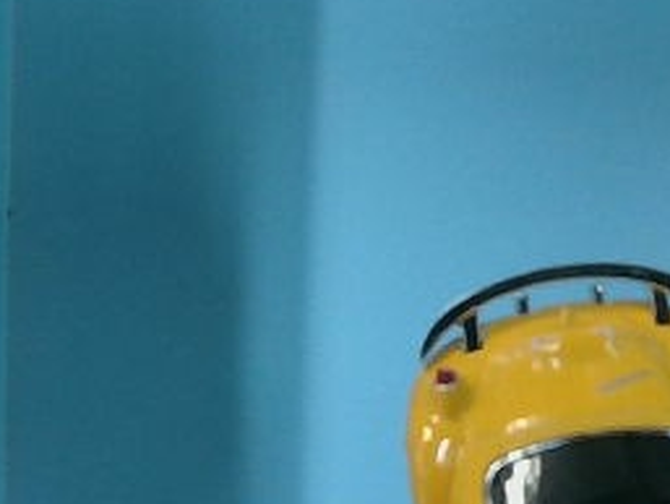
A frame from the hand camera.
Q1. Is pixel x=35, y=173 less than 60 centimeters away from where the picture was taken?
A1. Yep.

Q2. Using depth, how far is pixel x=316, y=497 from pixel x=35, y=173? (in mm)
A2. Around 89 millimeters.

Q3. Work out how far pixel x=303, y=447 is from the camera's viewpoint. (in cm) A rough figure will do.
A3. That's 27 centimeters.

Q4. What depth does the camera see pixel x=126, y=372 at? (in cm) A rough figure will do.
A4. 26 centimeters, roughly.

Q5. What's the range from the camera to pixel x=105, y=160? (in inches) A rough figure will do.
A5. It's about 10 inches away.

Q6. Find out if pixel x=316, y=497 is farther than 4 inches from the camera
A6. Yep.

